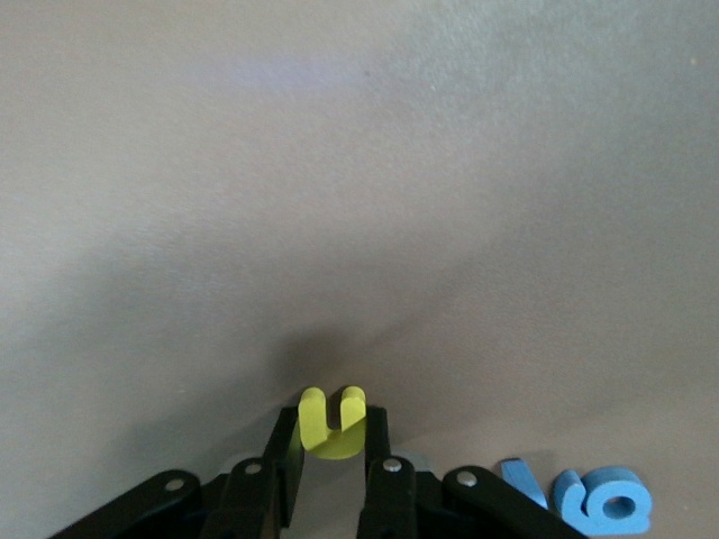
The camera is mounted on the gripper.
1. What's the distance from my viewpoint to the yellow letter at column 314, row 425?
0.147 m.
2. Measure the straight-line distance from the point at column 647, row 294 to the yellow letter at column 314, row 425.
0.123 m.
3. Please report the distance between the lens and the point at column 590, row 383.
0.157 m.
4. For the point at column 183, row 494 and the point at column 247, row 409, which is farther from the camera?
The point at column 247, row 409.
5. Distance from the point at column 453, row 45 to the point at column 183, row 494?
0.146 m.
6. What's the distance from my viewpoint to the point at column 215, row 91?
0.138 m.
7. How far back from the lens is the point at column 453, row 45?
0.133 m.
